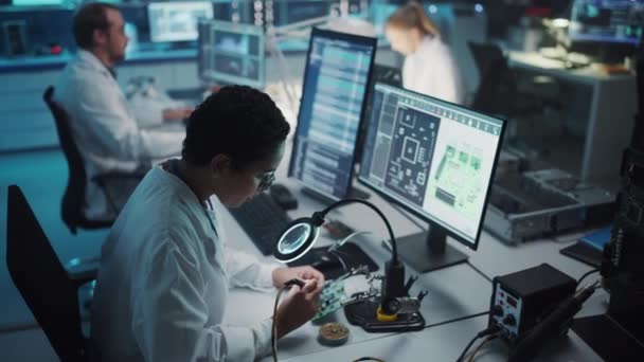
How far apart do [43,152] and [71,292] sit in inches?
143

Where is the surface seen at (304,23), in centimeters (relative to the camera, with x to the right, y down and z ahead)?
(-7, -67, 240)

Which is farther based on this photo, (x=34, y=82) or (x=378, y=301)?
(x=34, y=82)

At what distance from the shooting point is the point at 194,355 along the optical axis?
1.01m

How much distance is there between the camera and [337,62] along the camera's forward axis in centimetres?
177

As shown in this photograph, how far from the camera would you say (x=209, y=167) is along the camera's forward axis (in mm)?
1108

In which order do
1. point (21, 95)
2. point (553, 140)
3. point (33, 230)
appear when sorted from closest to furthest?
point (33, 230) < point (21, 95) < point (553, 140)

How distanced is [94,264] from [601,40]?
13.2ft

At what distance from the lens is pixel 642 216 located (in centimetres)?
115

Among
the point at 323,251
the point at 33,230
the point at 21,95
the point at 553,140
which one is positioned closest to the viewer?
the point at 33,230

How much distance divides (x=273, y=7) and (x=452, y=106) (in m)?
4.20

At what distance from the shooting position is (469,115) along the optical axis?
1.28 metres

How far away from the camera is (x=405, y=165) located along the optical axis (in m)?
1.48

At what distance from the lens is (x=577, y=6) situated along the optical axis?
459cm

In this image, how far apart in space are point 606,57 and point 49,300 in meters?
4.53

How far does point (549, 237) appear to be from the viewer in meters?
1.63

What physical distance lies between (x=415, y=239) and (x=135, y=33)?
3.99m

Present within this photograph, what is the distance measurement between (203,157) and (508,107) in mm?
3911

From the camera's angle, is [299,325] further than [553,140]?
No

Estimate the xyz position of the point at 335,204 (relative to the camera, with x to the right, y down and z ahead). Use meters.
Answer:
(0.03, 0.05, 1.16)

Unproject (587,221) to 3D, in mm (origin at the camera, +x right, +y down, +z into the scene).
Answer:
(779, 120, 1662)

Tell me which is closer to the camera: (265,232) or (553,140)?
(265,232)

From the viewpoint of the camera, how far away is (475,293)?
136cm
